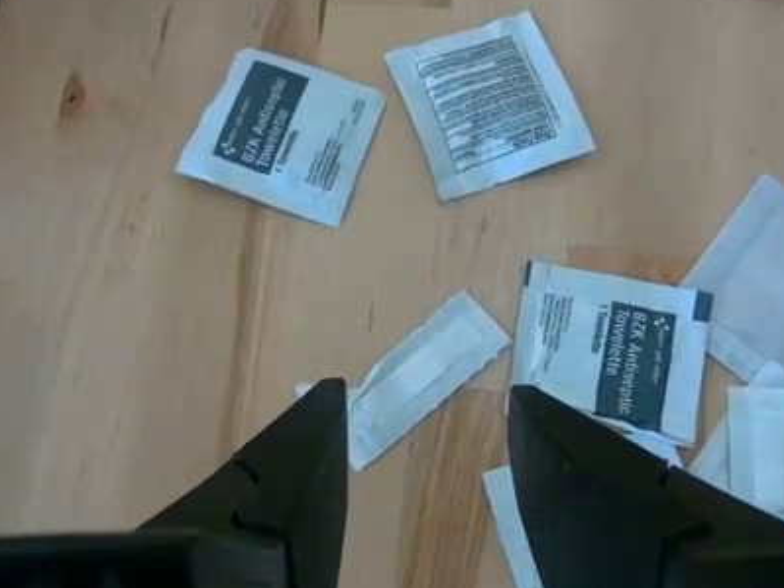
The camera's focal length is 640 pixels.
| depth to the little white strip packet | 0.194 metres |
